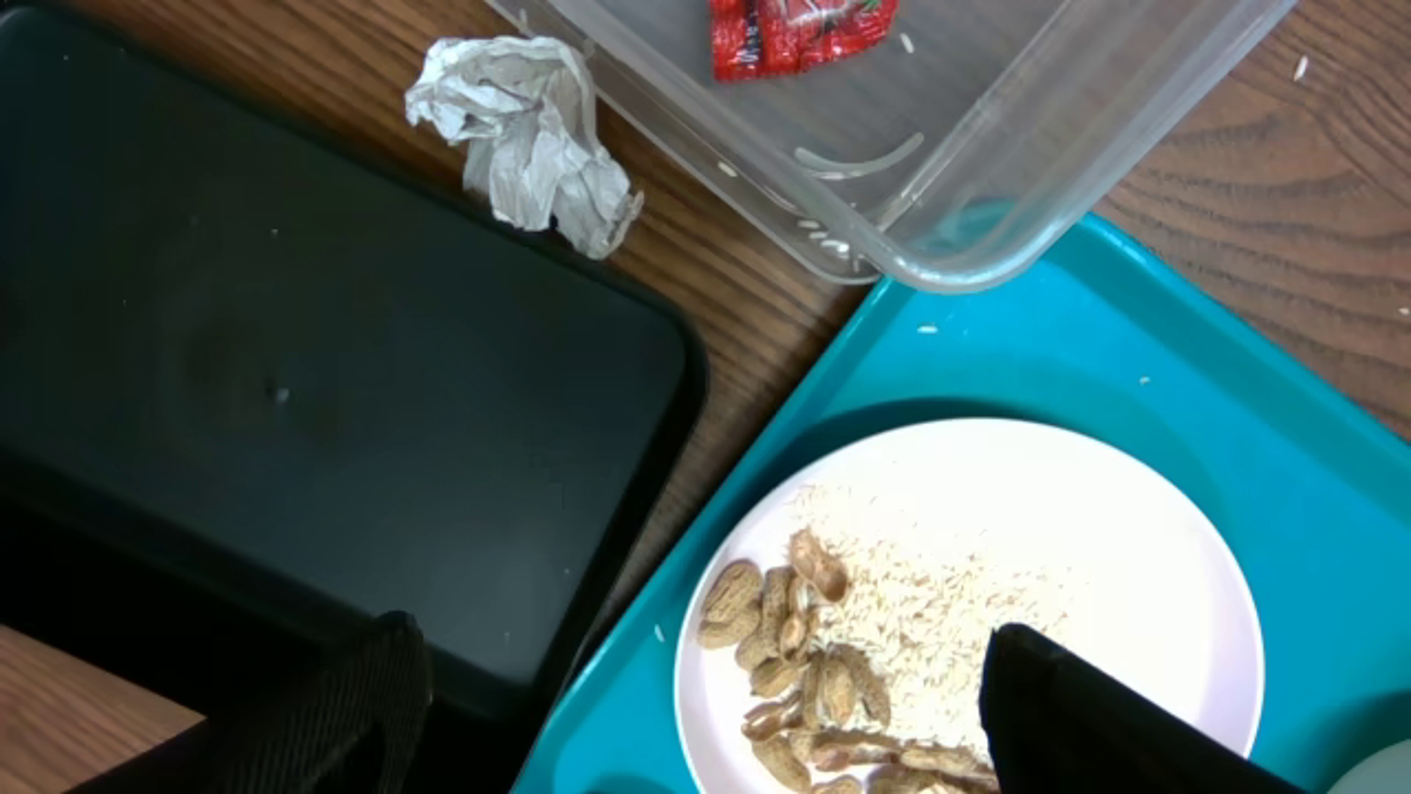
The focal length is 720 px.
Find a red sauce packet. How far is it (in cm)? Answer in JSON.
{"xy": [777, 36], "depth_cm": 19.6}
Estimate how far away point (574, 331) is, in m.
0.24
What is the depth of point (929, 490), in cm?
23.2
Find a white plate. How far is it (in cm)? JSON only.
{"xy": [1026, 477], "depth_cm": 22.8}
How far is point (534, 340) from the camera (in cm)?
23.8
